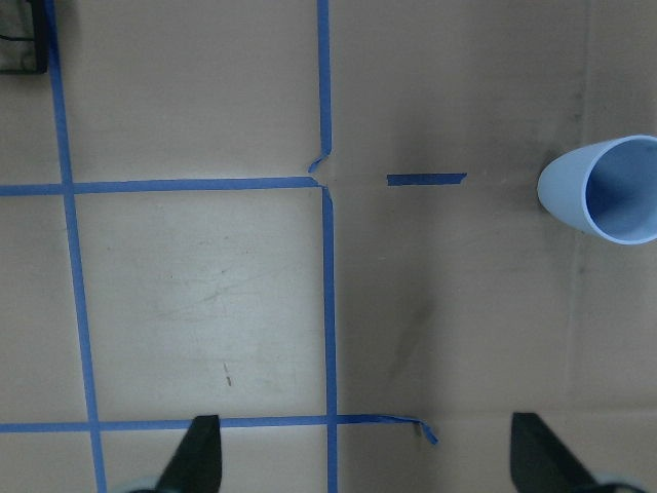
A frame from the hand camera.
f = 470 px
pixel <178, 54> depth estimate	16.7 inches
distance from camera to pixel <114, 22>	16.5 inches
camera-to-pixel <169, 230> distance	17.7 inches
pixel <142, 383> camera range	18.7 inches
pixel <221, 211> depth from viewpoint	17.6 inches
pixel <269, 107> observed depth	17.0 inches
